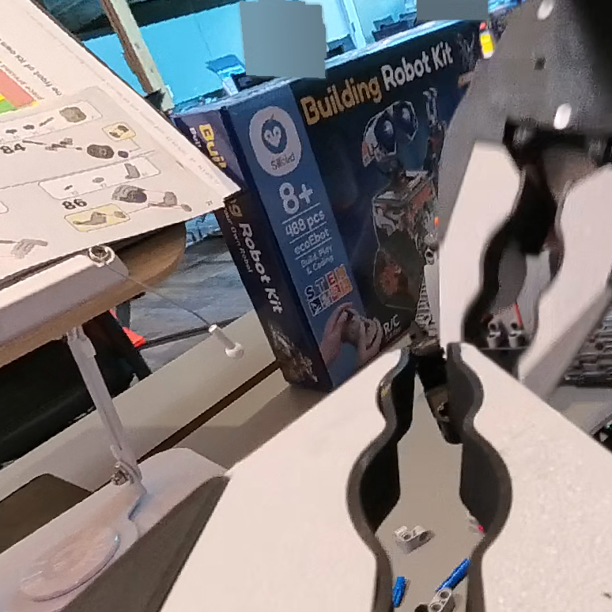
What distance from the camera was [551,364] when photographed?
0.731 ft

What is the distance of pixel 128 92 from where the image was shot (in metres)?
0.51

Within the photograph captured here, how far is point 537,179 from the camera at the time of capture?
0.26m

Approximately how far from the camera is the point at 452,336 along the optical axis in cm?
24.6

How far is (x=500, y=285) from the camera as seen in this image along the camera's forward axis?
274 millimetres

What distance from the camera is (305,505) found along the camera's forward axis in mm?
87

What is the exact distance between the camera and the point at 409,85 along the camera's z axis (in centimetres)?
57.8

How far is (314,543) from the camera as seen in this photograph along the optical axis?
8.0 centimetres
